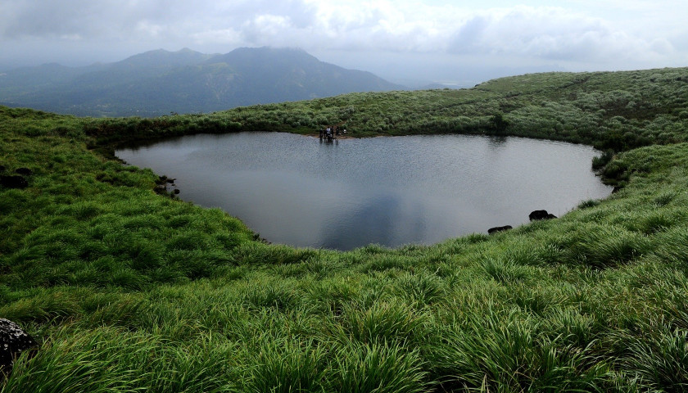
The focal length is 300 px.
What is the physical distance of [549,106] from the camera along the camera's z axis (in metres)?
50.5

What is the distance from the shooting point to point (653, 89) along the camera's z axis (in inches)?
1954

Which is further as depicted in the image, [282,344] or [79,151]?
[79,151]

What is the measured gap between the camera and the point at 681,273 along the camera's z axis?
484 centimetres

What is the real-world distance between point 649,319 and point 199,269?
10888 millimetres

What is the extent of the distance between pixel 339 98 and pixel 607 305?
6138cm

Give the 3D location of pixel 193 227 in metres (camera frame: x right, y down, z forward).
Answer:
(-6.55, 1.34, 13.12)

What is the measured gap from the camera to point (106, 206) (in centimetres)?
1420

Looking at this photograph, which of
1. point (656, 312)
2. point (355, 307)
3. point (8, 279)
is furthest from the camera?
point (8, 279)

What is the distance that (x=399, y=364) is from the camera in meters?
3.20

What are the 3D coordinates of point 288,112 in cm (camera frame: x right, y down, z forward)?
(-880, -1337, 4791)

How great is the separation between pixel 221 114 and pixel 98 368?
48915mm

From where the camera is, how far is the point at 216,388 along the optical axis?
3037 millimetres

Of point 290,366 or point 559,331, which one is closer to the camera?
point 290,366

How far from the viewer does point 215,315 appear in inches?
215

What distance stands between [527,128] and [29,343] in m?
49.0

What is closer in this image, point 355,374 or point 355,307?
point 355,374

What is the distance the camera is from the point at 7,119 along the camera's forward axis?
33844 millimetres

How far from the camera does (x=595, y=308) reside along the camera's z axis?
4234mm

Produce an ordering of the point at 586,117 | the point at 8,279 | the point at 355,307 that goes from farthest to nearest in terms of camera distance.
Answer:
1. the point at 586,117
2. the point at 8,279
3. the point at 355,307

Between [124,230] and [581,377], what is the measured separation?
14127 mm

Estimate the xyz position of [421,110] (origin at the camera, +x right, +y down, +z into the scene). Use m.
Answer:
(13.47, -14.89, 52.34)

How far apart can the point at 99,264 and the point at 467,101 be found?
62.4m
